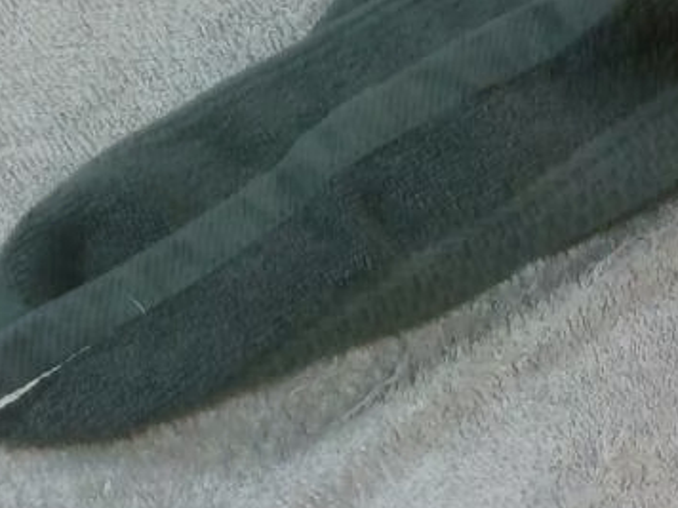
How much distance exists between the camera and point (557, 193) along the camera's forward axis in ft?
1.05

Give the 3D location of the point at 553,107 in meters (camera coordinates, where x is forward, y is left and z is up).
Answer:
(0.325, -0.060, 0.041)

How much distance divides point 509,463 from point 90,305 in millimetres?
116

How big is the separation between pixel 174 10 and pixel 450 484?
15.6cm

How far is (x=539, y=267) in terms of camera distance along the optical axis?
1.060 ft

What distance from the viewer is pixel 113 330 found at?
296mm

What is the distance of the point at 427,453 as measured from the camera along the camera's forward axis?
0.30 metres

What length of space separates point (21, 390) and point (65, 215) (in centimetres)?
4.7

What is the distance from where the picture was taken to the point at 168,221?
309 millimetres

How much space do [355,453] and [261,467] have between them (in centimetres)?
2.4

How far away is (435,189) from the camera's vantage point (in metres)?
0.32

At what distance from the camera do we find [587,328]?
1.038 ft

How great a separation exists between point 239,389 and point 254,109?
7.7 cm

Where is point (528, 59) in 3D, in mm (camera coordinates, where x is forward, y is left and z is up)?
(326, -53, 54)

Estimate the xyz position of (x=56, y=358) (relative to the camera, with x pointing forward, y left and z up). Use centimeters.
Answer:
(29.3, 7.1, -2.6)

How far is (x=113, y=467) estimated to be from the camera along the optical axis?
0.29m

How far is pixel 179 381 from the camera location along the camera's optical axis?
0.969ft

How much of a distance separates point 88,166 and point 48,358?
54mm
